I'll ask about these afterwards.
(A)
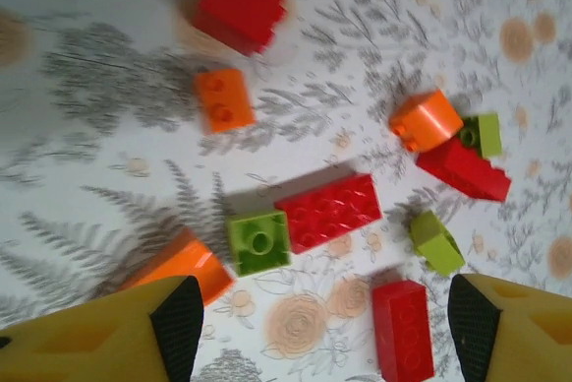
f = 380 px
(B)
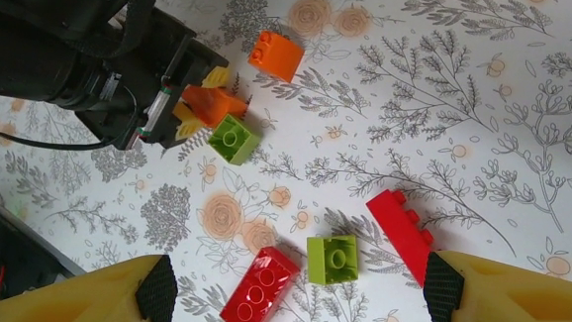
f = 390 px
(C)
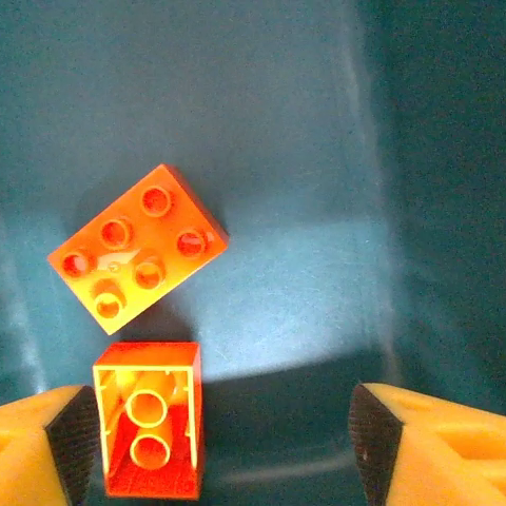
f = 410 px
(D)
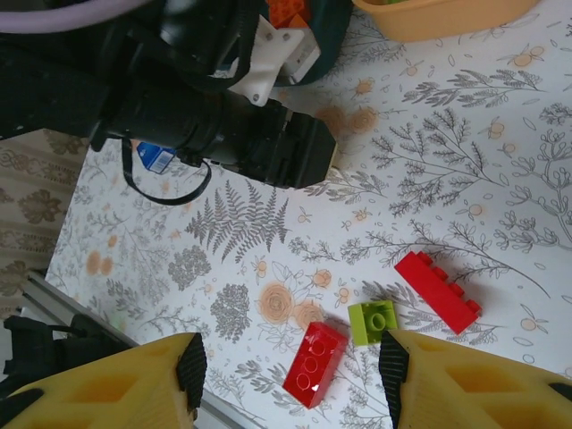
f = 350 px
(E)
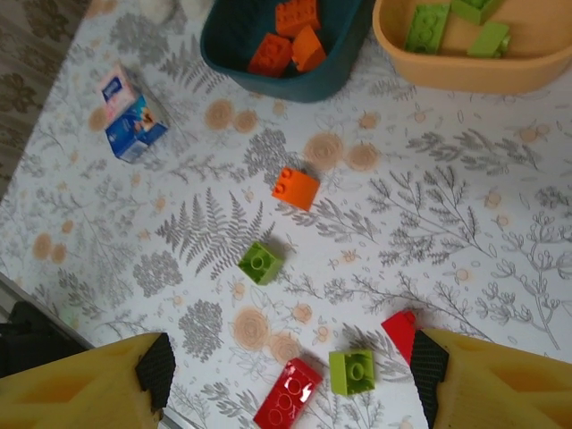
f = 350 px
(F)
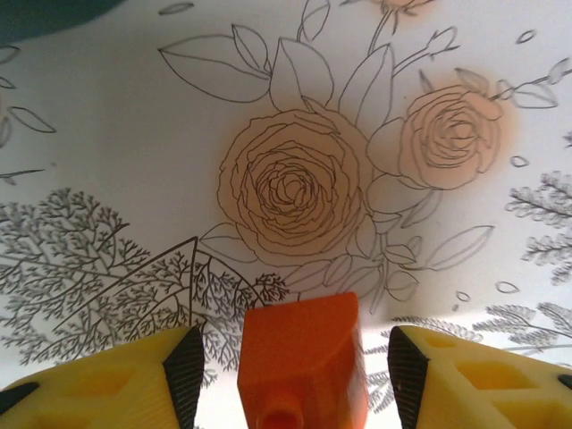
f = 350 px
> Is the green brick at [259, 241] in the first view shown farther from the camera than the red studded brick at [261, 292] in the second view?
no
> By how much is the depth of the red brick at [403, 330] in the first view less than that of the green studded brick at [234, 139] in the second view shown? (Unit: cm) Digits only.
8.4
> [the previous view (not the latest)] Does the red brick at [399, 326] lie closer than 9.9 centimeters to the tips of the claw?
no
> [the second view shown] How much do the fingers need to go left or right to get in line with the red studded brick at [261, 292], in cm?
left 2.7
